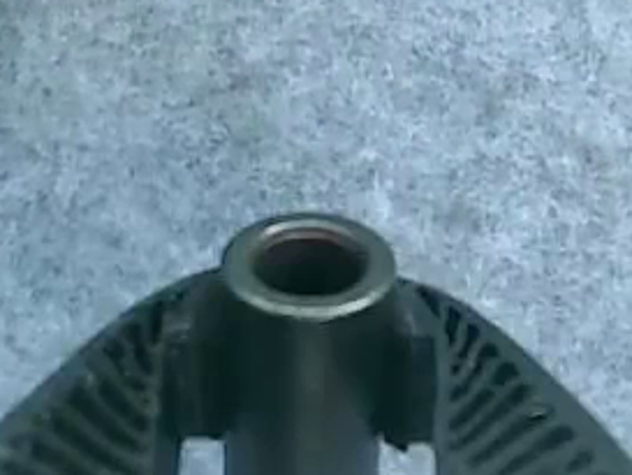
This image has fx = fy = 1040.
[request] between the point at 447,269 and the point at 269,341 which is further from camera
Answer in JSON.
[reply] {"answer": "point at 447,269"}
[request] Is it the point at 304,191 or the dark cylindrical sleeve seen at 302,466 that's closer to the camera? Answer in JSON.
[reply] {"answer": "dark cylindrical sleeve seen at 302,466"}
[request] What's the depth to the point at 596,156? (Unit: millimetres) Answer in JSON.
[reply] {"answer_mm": 158}
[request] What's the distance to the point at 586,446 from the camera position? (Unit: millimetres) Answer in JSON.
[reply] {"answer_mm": 98}
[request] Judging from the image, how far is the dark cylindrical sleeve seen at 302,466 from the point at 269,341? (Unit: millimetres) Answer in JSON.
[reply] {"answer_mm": 17}
